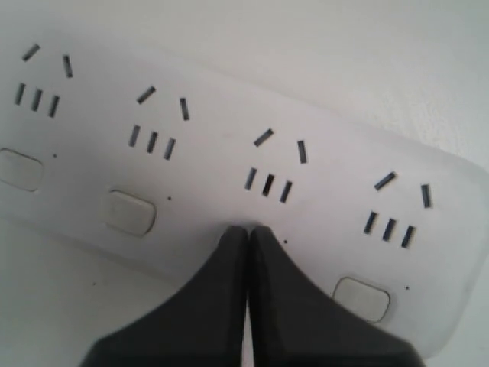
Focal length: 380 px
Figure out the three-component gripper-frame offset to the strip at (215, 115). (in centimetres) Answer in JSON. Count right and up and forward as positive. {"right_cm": -1.1, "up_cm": 4.4, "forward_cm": 3.0}
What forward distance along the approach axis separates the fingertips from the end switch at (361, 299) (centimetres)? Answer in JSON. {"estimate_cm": 0.6}
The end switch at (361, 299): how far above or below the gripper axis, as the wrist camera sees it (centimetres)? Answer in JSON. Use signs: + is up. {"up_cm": -1.6}
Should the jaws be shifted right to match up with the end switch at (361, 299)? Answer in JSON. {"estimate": true}
